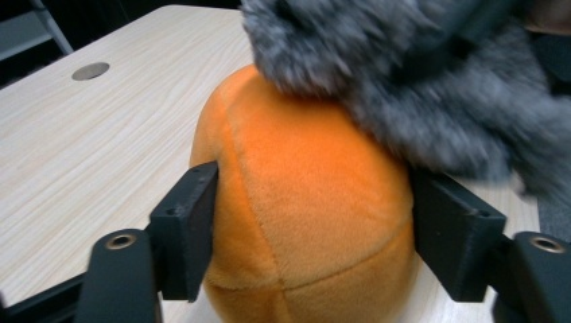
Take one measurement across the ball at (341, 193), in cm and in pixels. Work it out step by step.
True size ≈ 5.6 cm
Opposite edges: (217, 193), (411, 193)
Size in the image = 411 - 217 = 194 px
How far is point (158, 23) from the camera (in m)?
0.51
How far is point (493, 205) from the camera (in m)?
0.21
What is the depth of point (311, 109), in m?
0.08
